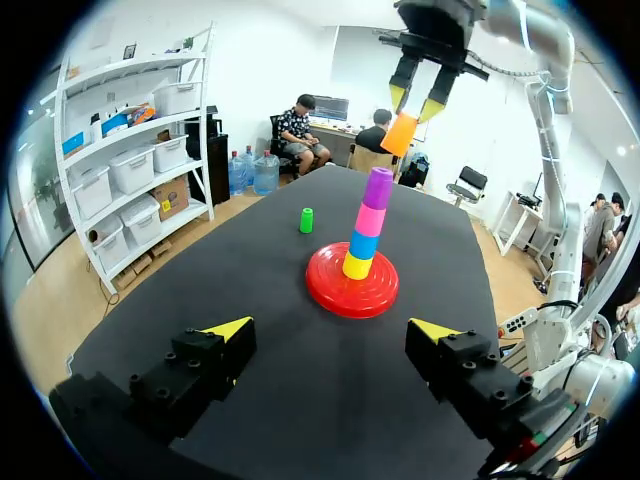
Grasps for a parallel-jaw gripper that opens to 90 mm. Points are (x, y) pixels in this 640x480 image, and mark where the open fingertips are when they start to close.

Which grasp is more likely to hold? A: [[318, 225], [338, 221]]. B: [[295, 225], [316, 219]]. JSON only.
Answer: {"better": "B", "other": "misses"}

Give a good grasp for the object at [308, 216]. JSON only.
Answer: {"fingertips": [[296, 221], [316, 223]]}

